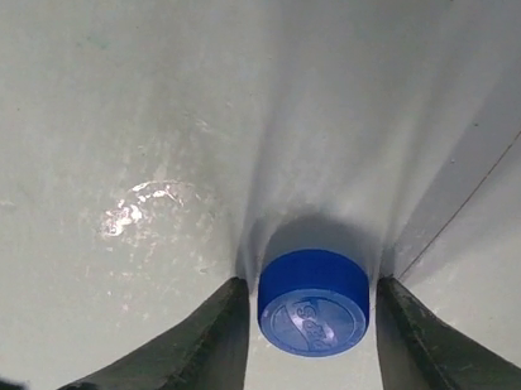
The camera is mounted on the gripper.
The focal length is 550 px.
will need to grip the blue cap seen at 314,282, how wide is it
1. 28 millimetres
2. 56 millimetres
1. 28 millimetres
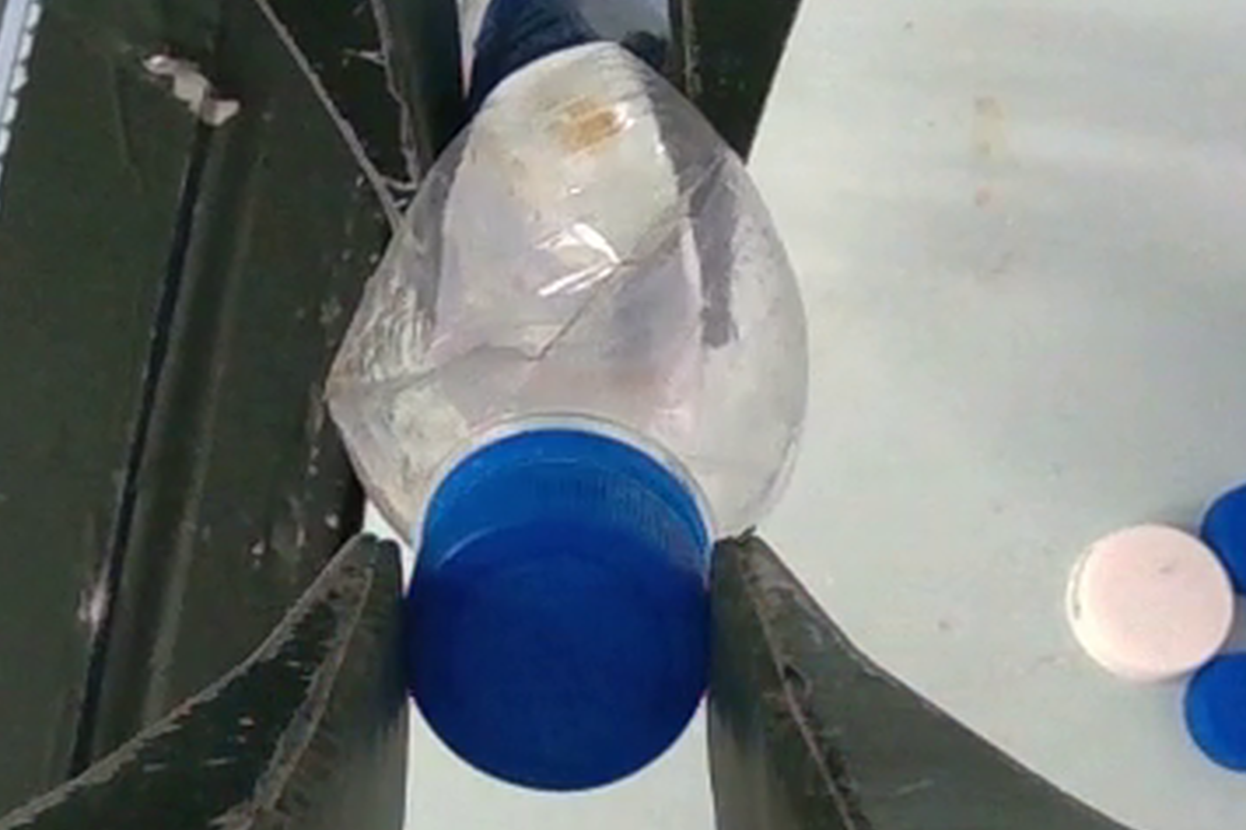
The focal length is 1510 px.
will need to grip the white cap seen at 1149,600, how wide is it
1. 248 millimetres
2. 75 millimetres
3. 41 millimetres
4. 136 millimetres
3. 41 millimetres
